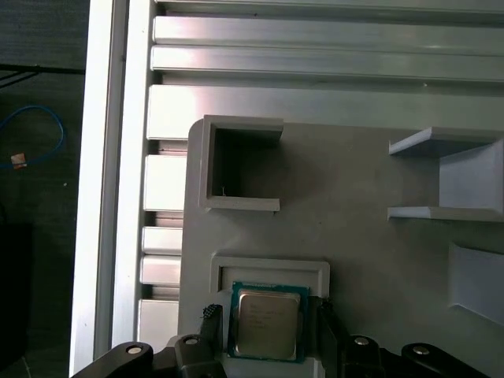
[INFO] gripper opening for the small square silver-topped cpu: 2.9 cm
